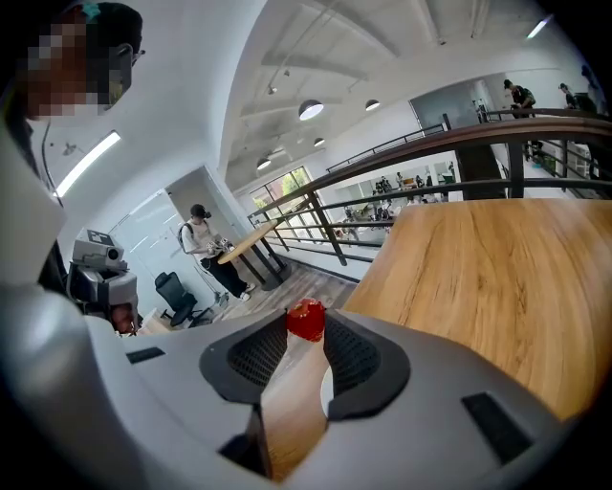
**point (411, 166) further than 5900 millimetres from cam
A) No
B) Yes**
A

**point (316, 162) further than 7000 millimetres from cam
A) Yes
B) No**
B

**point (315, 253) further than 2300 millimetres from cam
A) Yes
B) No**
B

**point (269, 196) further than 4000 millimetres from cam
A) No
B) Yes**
B

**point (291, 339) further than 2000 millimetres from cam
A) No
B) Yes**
A

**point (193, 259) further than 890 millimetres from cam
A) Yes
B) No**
A

